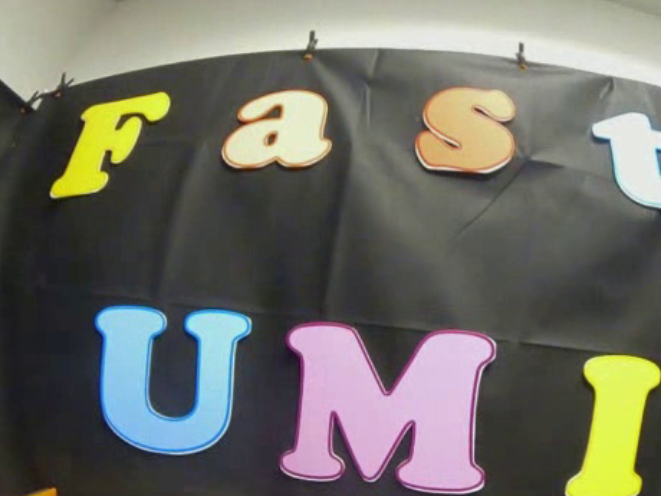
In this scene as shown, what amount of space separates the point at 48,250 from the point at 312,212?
62.2cm

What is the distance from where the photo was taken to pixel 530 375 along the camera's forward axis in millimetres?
690

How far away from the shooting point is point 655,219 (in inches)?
30.26

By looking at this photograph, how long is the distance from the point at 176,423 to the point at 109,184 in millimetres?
607

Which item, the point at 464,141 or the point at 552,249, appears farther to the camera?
the point at 464,141

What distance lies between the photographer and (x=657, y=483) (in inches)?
22.72

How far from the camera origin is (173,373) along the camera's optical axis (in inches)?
31.46

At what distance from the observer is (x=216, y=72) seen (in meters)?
1.07

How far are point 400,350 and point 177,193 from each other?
579 mm

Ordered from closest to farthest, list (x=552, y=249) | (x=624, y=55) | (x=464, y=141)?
(x=552, y=249) → (x=464, y=141) → (x=624, y=55)

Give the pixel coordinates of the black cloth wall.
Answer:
(391,258)

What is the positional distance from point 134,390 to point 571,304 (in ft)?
2.73

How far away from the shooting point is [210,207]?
2.991ft

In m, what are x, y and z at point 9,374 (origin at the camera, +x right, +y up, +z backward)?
(-0.748, -0.258, -0.832)

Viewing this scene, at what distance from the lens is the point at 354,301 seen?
793 mm

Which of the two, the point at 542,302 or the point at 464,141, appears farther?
the point at 464,141

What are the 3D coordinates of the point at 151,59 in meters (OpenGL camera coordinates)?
(-0.535, 0.659, -1.193)

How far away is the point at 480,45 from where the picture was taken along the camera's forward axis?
1096 millimetres
